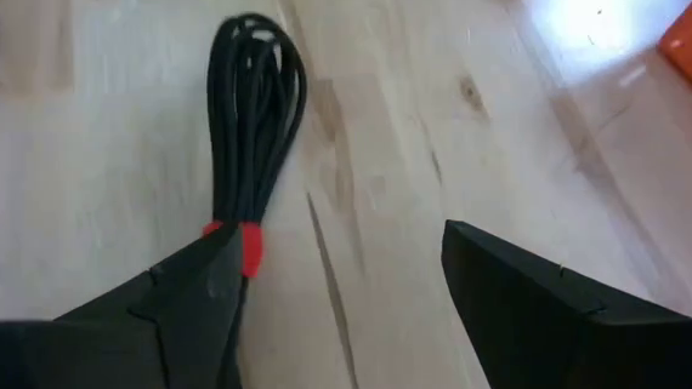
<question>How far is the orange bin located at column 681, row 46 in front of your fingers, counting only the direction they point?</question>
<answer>97 millimeters along the approach axis.</answer>
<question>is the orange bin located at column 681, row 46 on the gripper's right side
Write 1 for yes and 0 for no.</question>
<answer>1</answer>
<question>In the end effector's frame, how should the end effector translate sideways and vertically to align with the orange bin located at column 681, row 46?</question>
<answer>It's 162 millimeters right and 47 millimeters up in the gripper's frame.</answer>
